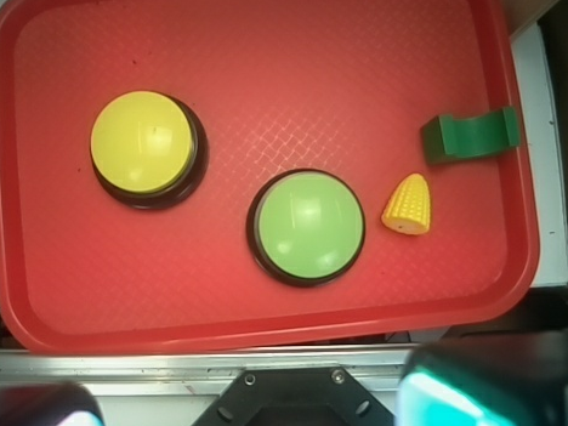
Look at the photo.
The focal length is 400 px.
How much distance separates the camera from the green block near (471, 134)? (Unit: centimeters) About 29.6 centimeters.
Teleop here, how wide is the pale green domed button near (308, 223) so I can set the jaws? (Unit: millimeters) About 81 millimeters.
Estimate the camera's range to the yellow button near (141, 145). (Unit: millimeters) About 269 millimeters.
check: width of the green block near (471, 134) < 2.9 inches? Yep.
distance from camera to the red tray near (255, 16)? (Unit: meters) About 0.310 meters.
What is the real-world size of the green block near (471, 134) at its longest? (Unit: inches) About 2.7 inches.
